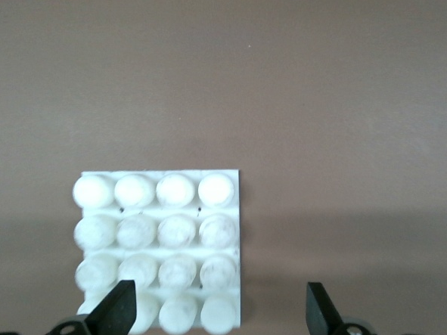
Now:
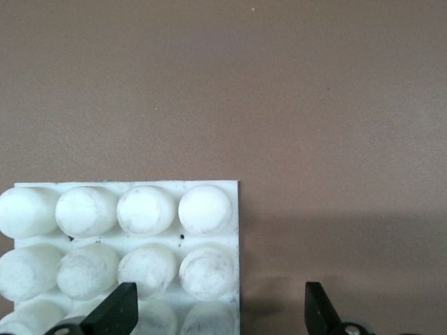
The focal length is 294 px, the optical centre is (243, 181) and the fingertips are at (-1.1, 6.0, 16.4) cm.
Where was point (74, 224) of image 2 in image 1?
[128, 199]
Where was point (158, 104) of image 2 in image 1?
[181, 115]
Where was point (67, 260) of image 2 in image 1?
[124, 223]
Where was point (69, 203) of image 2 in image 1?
[125, 186]
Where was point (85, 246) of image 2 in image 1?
[133, 215]
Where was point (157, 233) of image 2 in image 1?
[183, 205]
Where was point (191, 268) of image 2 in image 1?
[207, 229]
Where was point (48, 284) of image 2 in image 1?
[110, 240]
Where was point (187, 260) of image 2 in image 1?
[205, 223]
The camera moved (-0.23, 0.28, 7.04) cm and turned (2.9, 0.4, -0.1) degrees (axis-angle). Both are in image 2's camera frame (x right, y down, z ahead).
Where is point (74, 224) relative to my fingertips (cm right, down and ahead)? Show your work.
In image 1: (128, 199)
Lens distortion: small
Without the rotation = (128, 199) rotated by (-2.9, -0.4, 0.1) degrees = (125, 214)
Shift in x = 125 - 74 = 51 px
Pixels from centre = 125 - 243 = -118 px
Depth = (focal length * move right - pixels from centre * move ahead) / shift = (294 * (-0.23) - (-118) * 7.04) / 51 = (-67.62 - (-830.72)) / 51 = 763.1 / 51 = 15.0 cm
Right of the camera = (x - centre x) * depth / focal length = (74 - 243) * 15.0 / 294 = -8.6 cm
Down from the camera = (y - centre y) * depth / focal length = (224 - 181) * 15.0 / 294 = 2.2 cm
Offset = (right, down, depth) - fingertips = (-8.6, 2.2, 15.0) - (-1.1, 6.0, 16.4) = (-7.5, -3.8, -1.4) cm
Would the fingertips close on that exact spot? no
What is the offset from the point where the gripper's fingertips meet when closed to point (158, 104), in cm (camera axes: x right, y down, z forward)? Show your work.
In image 1: (181, 115)
Lens distortion: small
Without the rotation = (181, 115) rotated by (-2.9, -0.4, 0.1) degrees = (180, 130)
Shift in y = 130 - 104 = 26 px
Pixels from centre = 130 - 181 = -51 px
Depth = (focal length * move down - pixels from centre * move ahead) / shift = (294 * 0.28 - (-51) * 7.04) / 26 = (82.32 - (-359.04)) / 26 = 441.36 / 26 = 17.0 cm
Right of the camera = (x - centre x) * depth / focal length = (158 - 243) * 17.0 / 294 = -4.9 cm
Down from the camera = (y - centre y) * depth / focal length = (104 - 181) * 17.0 / 294 = -4.5 cm
Offset = (right, down, depth) - fingertips = (-4.9, -4.5, 17.0) - (-1.1, 6.0, 16.4) = (-3.8, -10.5, 0.6) cm
Would the fingertips close on that exact spot? no
